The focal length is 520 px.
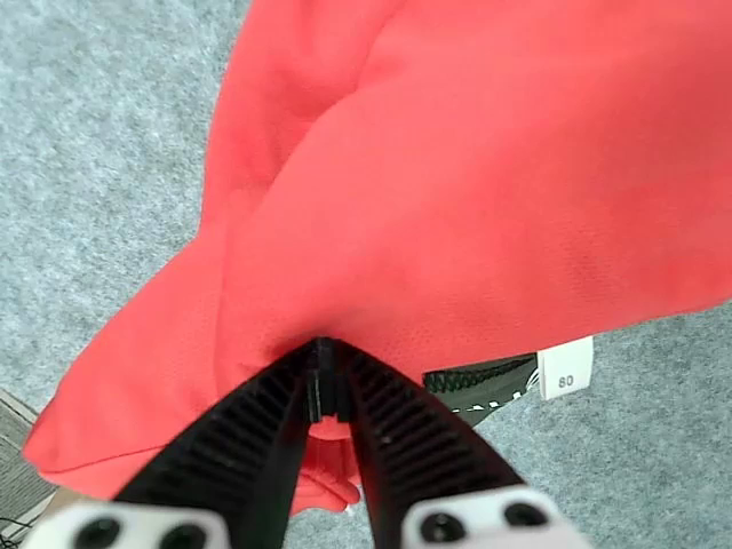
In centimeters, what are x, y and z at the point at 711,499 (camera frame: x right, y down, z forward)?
(17.7, 11.4, 25.5)

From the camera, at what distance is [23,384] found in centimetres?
22.0

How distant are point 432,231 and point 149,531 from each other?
10.8 centimetres

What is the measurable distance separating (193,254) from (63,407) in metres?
0.088

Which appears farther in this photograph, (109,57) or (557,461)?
(557,461)

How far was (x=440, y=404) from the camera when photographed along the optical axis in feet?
0.333

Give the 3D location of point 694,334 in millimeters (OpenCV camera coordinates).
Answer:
(140, 27, 213)

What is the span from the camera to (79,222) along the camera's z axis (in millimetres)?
189

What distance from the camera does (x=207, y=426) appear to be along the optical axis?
0.096 m

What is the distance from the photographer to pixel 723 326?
0.212m

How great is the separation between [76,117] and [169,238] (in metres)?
0.050

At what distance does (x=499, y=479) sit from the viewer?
0.272 ft

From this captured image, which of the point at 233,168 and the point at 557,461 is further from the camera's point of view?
the point at 557,461

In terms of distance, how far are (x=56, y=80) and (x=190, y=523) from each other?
154mm

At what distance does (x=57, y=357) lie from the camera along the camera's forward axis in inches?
8.44

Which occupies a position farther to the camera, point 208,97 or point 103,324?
point 103,324

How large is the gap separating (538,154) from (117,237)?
0.147m

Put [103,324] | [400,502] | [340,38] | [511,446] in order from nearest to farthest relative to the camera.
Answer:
1. [400,502]
2. [340,38]
3. [103,324]
4. [511,446]

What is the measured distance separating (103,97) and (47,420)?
134 millimetres

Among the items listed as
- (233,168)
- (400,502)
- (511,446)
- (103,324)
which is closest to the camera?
(400,502)

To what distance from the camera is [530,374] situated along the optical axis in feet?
0.710

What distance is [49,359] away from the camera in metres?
0.215

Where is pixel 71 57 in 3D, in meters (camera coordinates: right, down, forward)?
(-0.089, -0.067, 0.165)
